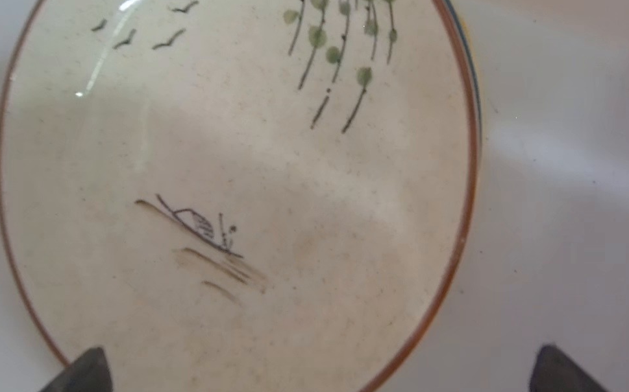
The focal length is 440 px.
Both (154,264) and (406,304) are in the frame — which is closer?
(406,304)

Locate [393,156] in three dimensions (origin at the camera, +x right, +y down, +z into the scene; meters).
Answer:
(0.028, -0.014, 0.154)

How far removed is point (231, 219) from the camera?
0.17 metres

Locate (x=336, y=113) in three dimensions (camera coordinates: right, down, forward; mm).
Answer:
(8, -29, 160)

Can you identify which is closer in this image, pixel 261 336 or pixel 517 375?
pixel 261 336

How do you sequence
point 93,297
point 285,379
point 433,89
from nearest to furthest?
point 433,89 < point 285,379 < point 93,297

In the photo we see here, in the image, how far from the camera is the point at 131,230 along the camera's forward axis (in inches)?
7.24

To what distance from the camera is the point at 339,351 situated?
0.15 meters

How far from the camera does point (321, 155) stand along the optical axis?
16.3cm

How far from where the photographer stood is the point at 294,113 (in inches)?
6.46

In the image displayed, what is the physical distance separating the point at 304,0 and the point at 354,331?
4.36 inches

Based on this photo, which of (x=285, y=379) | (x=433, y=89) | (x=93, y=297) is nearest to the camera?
(x=433, y=89)

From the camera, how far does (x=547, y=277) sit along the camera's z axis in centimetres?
18.2

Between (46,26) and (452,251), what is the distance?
0.17 metres

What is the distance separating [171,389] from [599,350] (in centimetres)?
16.1

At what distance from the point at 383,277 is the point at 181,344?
8.1 cm

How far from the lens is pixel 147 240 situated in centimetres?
18.3

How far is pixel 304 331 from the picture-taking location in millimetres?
163

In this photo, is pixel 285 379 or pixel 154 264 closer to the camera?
pixel 285 379

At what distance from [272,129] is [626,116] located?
0.455ft

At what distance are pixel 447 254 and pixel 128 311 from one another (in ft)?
0.40

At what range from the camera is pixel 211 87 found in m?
0.17

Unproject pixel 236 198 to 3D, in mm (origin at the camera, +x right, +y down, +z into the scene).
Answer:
(-30, 0, 173)
